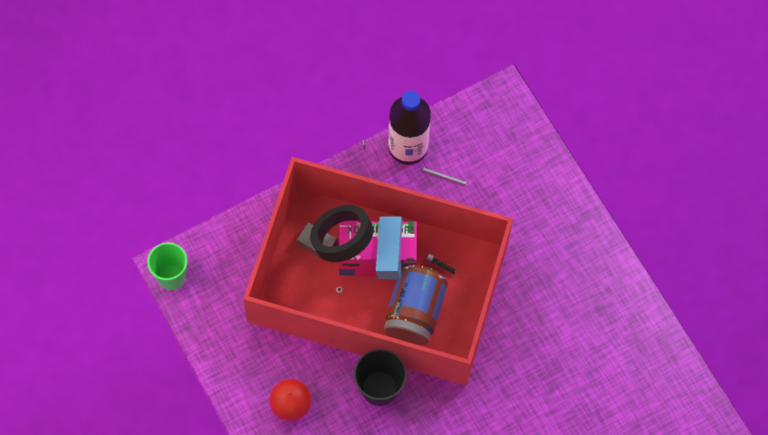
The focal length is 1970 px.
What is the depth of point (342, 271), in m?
3.29
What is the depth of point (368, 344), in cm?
320.3
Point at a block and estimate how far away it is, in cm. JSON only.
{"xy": [389, 247], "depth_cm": 323.0}
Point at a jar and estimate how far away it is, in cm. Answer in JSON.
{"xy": [416, 304], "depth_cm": 320.9}
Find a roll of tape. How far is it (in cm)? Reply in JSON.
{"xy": [349, 246], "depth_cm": 317.9}
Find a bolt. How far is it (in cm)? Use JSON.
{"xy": [438, 263], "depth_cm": 330.9}
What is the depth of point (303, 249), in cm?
333.0
